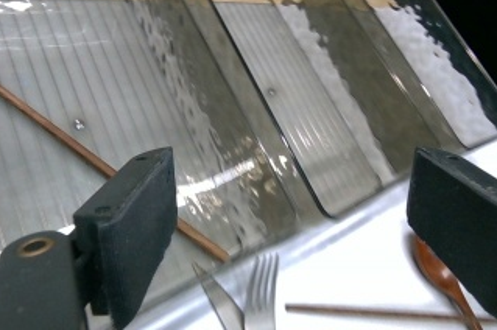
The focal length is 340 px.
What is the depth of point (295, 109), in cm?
33.7
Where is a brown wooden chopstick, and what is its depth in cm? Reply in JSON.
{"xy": [204, 243], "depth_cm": 22.8}
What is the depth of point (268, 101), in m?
0.325
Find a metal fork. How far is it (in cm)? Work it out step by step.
Position in the image: (260, 301)
Opposite edges: (247, 291), (274, 292)
Size in the image = √((274 − 247)² + (292 − 291)²) = 27 px
Real size ≈ 2.0 cm
Depth = focal length × real size / size in the image = 340 × 2.0 / 27 = 25.2 cm
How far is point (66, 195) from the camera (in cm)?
20.8
